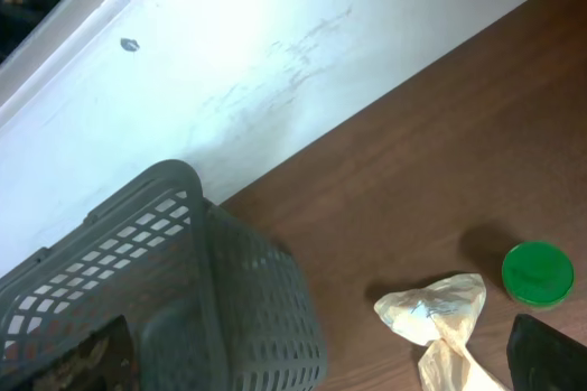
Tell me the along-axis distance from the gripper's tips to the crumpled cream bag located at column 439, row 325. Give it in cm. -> Around 24.5 cm forward.
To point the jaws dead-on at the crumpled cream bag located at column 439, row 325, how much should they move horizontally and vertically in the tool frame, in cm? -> Shift 13.0 cm to the right and 22.9 cm down.
